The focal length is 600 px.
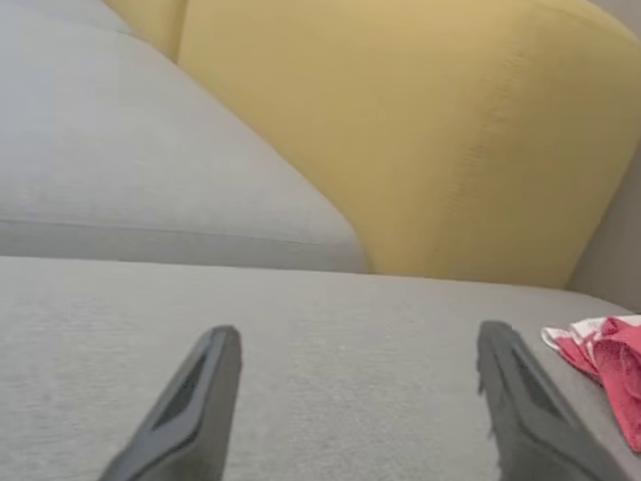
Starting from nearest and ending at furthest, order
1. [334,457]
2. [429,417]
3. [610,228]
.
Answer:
[334,457] → [429,417] → [610,228]

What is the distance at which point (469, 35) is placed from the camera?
0.707 metres

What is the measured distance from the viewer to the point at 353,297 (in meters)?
0.470

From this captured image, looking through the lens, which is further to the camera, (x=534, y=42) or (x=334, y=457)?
(x=534, y=42)

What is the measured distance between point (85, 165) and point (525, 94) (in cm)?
47.5

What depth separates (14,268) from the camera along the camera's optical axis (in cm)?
38.1

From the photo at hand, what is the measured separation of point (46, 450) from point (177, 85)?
38.24 inches

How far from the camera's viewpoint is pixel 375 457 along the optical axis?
29.3cm

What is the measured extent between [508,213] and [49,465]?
61.8cm

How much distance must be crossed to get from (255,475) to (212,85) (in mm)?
1180

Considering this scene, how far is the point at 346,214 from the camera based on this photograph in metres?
0.856

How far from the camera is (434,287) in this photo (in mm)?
552

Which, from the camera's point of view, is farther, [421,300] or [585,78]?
[585,78]

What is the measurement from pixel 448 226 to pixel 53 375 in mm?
530

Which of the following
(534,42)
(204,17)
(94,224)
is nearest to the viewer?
(94,224)

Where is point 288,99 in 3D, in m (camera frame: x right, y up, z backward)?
(-0.052, 0.235, -1.036)

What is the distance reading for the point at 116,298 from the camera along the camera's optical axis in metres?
0.374

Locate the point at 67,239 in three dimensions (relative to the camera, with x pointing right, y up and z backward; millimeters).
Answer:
(-225, 0, -551)

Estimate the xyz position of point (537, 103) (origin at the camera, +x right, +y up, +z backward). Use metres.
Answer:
(0.245, 0.154, -0.682)

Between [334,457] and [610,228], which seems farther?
[610,228]

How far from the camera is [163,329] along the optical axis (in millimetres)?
350

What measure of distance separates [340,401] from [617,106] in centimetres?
60.3

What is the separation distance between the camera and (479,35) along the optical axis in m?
0.697
